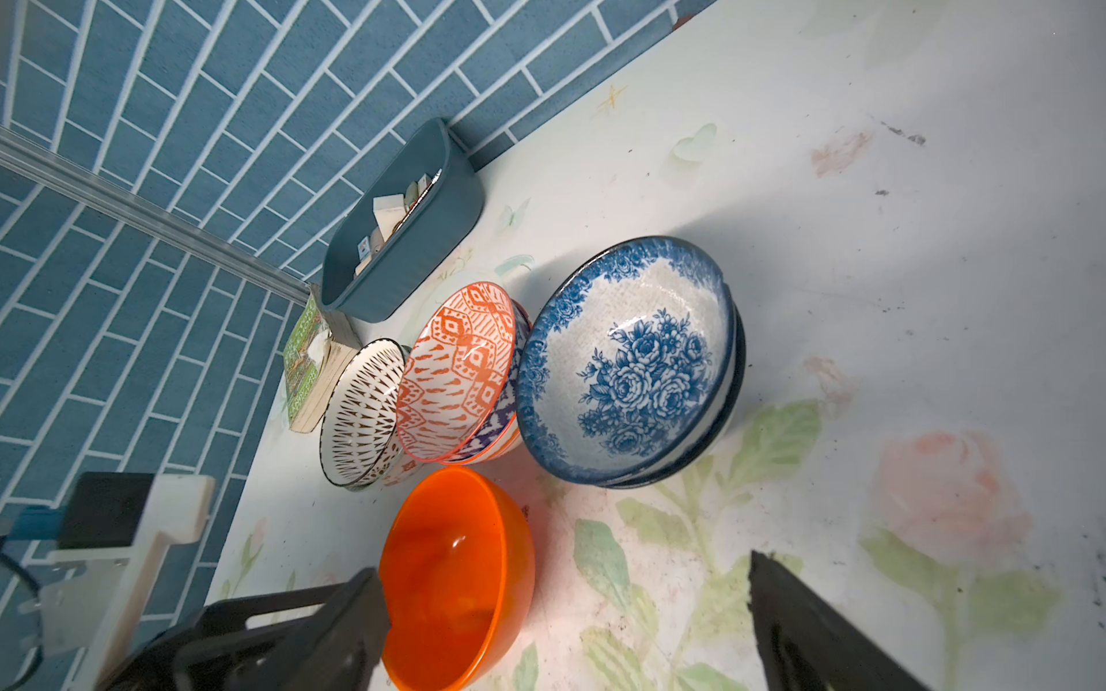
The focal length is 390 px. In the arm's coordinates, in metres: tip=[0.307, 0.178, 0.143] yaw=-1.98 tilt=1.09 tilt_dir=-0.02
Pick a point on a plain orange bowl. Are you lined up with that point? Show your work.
Plain orange bowl: pixel (458, 548)
Going straight down, the gripper lands at: (724, 585)
Offset right in the image ≈ -0.175 m
Offset up in the image ≈ 0.021 m
Image right, in the arm's axes = (cos(yaw), sin(yaw)) = (cos(-1.98), sin(-1.98)) = (-0.398, -0.917)
Image up, in the arm's axes = (-sin(yaw), cos(yaw)) = (0.917, -0.398)
Move = offset right × image right + offset up × image up = -0.175 × (-0.398, -0.917) + 0.021 × (0.917, -0.398) = (0.089, 0.152) m
Target = tip + move = (0.307, 0.178) + (0.089, 0.152) = (0.396, 0.330) m
Distance to move = √(0.089² + 0.152²) = 0.176 m
Lined up (within 0.02 m)? 0.176 ≥ 0.02, so no
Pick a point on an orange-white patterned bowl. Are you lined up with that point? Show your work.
Orange-white patterned bowl: pixel (458, 361)
Going straight down, the gripper lands at: (724, 585)
Offset right in the image ≈ -0.166 m
Offset up in the image ≈ 0.146 m
Image right, in the arm's axes = (cos(yaw), sin(yaw)) = (cos(-1.98), sin(-1.98)) = (-0.398, -0.917)
Image up, in the arm's axes = (-sin(yaw), cos(yaw)) = (0.917, -0.398)
Move = offset right × image right + offset up × image up = -0.166 × (-0.398, -0.917) + 0.146 × (0.917, -0.398) = (0.200, 0.094) m
Target = tip + move = (0.307, 0.178) + (0.200, 0.094) = (0.507, 0.272) m
Distance to move = √(0.200² + 0.094²) = 0.221 m
Lined up (within 0.02 m)? 0.221 ≥ 0.02, so no
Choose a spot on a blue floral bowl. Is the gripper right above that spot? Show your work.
Blue floral bowl: pixel (624, 370)
Going straight down, the gripper lands at: (724, 585)
Offset right in the image ≈ -0.030 m
Offset up in the image ≈ 0.106 m
Image right, in the arm's axes = (cos(yaw), sin(yaw)) = (cos(-1.98), sin(-1.98)) = (-0.398, -0.917)
Image up, in the arm's axes = (-sin(yaw), cos(yaw)) = (0.917, -0.398)
Move = offset right × image right + offset up × image up = -0.030 × (-0.398, -0.917) + 0.106 × (0.917, -0.398) = (0.109, -0.015) m
Target = tip + move = (0.307, 0.178) + (0.109, -0.015) = (0.416, 0.163) m
Distance to move = √(0.109² + (-0.015)²) = 0.110 m
Lined up (within 0.02 m)? 0.110 ≥ 0.02, so no
